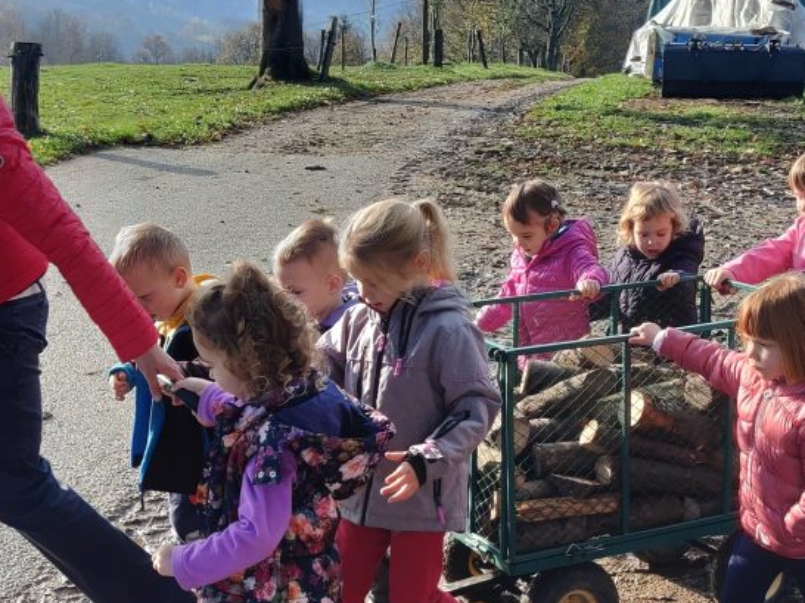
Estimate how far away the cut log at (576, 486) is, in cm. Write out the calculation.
Opposite edges: (541, 481), (610, 490)
Actual size ≈ 21.5 cm
Size in the image = √((610 − 541)² + (490 − 481)²) = 70 px
Focal length ≈ 1110 px
Depth = focal length × actual size / size in the image = 1110 × 21.5 / 70 = 340.9 cm
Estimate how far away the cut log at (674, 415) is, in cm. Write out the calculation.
Opposite edges: (630, 402), (718, 426)
Actual size ≈ 29.2 cm
Size in the image = √((718 − 630)² + (426 − 402)²) = 91 px
Depth = focal length × actual size / size in the image = 1110 × 29.2 / 91 = 356.2 cm
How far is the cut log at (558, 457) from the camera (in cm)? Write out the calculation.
Opposite edges: (530, 458), (596, 457)
Actual size ≈ 20.6 cm
Size in the image = √((596 − 530)² + (458 − 457)²) = 66 px
Depth = focal length × actual size / size in the image = 1110 × 20.6 / 66 = 346.5 cm
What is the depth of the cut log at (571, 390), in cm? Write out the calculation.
Opposite edges: (517, 410), (615, 376)
Actual size ≈ 32.7 cm
Size in the image = √((615 − 517)² + (410 − 376)²) = 104 px
Depth = focal length × actual size / size in the image = 1110 × 32.7 / 104 = 349.0 cm
